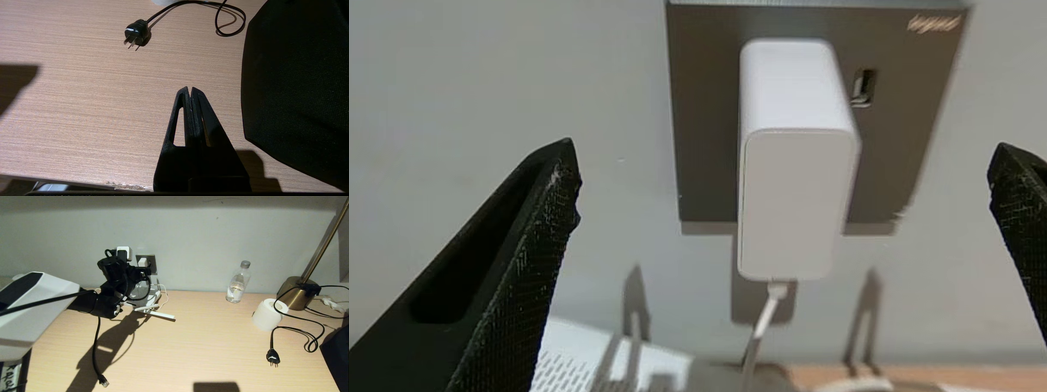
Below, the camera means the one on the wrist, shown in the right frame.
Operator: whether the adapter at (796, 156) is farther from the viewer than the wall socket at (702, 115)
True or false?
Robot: False
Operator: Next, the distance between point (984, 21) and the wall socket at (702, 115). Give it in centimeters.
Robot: The distance is about 9.6 centimeters.
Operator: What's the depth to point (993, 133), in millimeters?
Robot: About 198 millimeters from the camera.
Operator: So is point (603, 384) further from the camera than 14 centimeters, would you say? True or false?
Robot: True
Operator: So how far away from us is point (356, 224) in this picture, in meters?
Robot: The camera is 0.232 meters from point (356, 224).
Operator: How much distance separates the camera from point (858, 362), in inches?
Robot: Its depth is about 11.1 inches.
